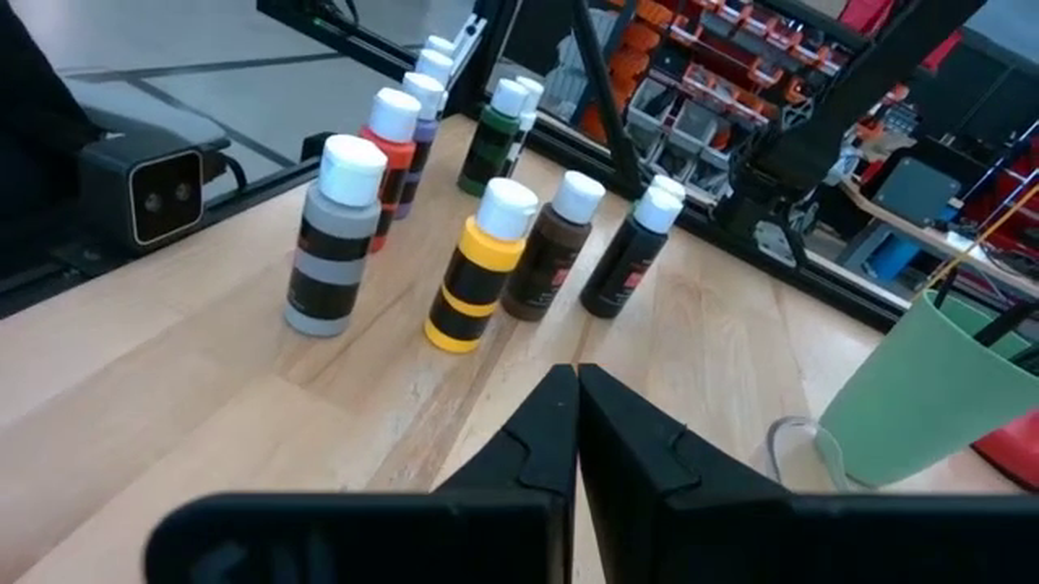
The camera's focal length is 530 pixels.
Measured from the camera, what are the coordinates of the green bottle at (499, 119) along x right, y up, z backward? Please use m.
(-0.019, 0.147, -0.439)
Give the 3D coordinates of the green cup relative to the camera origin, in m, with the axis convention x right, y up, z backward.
(0.244, -0.056, -0.308)
